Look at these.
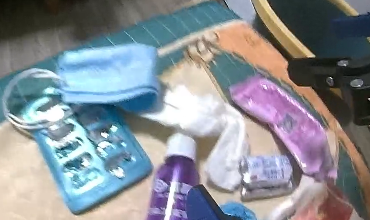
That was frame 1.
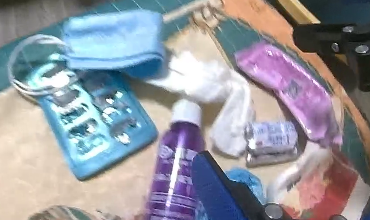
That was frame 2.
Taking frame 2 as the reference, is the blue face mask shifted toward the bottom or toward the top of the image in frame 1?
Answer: Toward the bottom
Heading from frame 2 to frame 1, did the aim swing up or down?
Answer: Up
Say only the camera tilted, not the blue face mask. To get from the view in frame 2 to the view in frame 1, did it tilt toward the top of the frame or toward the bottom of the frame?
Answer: Toward the top of the frame
